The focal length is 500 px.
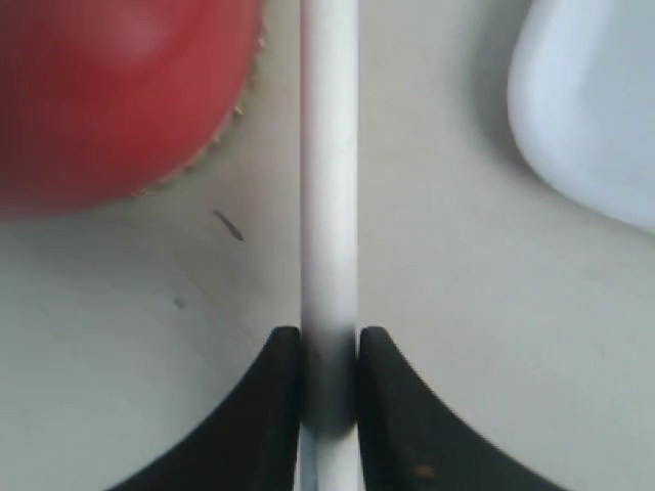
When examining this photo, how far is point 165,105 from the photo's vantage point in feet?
0.396

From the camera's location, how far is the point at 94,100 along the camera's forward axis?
10.4 cm

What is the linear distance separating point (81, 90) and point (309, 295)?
61 mm

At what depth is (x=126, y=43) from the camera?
100 mm

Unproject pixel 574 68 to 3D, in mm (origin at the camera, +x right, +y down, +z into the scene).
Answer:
(67, -42, 136)

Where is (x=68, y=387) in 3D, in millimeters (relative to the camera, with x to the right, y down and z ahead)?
(-96, 60, 190)

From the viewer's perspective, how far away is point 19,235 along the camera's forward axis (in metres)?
0.197

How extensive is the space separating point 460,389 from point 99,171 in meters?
0.116

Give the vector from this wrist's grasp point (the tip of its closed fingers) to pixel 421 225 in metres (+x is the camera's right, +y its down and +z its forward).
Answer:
(0.027, -0.034, 0.032)

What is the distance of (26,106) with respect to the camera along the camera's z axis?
0.314 ft

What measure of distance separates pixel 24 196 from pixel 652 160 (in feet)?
0.513

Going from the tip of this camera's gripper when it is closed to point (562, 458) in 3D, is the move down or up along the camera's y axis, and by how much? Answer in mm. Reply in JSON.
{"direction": "down", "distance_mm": 31}

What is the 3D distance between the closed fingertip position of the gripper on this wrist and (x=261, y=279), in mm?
55

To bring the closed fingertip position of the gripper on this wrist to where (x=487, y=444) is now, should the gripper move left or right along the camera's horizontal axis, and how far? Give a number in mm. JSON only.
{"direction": "right", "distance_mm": 21}

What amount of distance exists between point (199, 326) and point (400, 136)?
0.306 feet

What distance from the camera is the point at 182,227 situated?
0.176m

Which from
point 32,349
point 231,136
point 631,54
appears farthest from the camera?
point 32,349

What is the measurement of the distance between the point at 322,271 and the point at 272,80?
0.088 metres

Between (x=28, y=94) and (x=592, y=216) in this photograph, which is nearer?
(x=28, y=94)

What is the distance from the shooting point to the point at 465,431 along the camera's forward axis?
2.97 inches

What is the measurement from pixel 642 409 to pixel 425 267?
0.067 metres

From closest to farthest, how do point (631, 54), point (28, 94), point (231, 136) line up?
1. point (28, 94)
2. point (631, 54)
3. point (231, 136)

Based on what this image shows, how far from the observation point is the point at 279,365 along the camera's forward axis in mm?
95

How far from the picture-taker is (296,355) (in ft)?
0.330

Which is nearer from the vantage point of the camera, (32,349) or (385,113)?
(385,113)

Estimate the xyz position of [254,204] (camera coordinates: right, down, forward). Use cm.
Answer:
(-2.4, -0.7, 16.8)
